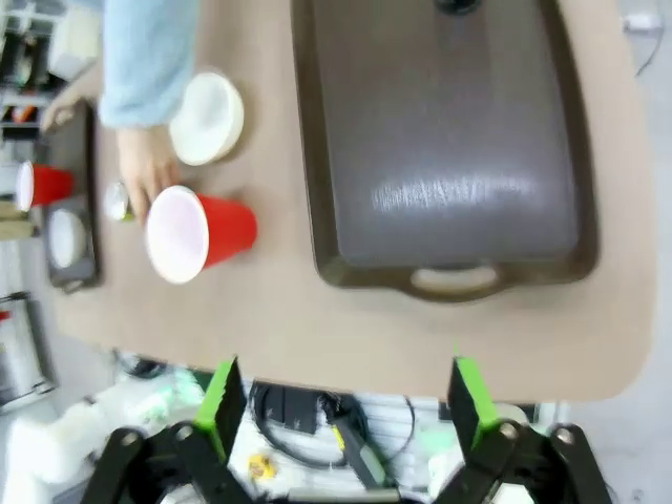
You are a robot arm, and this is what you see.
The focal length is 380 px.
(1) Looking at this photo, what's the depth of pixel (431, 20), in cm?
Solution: 33.2 centimeters
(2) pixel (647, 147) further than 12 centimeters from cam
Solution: yes
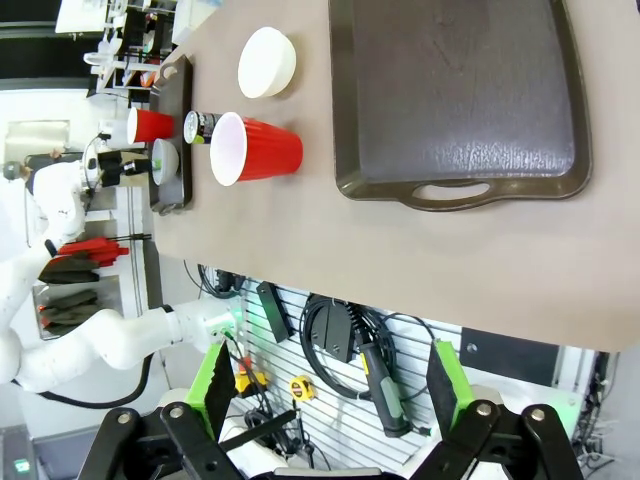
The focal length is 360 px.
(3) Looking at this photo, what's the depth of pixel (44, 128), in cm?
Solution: 280.4 centimeters
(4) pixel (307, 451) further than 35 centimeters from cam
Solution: yes
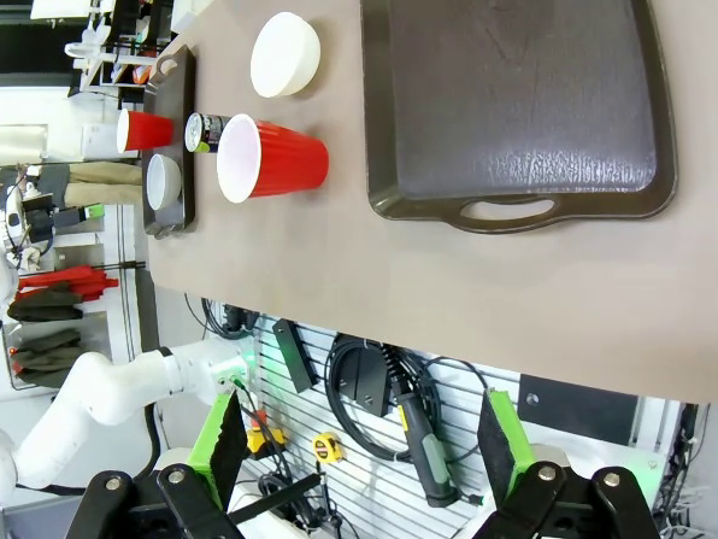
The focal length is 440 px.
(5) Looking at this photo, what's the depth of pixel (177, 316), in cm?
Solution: 326.4 centimeters
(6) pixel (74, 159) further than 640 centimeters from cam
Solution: no
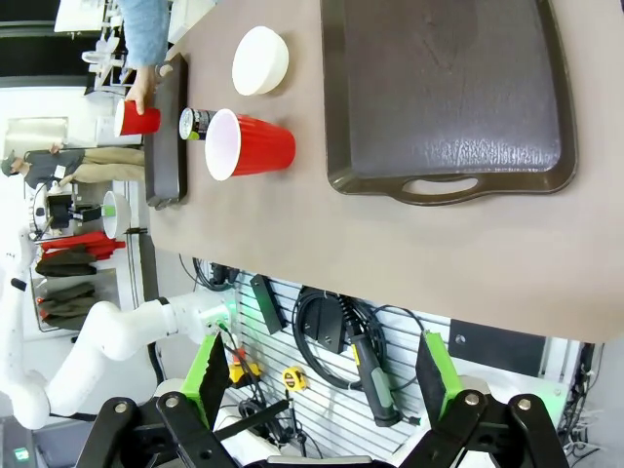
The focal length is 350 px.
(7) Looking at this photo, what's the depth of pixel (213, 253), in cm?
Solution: 74.0 centimeters
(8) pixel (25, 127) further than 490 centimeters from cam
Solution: no
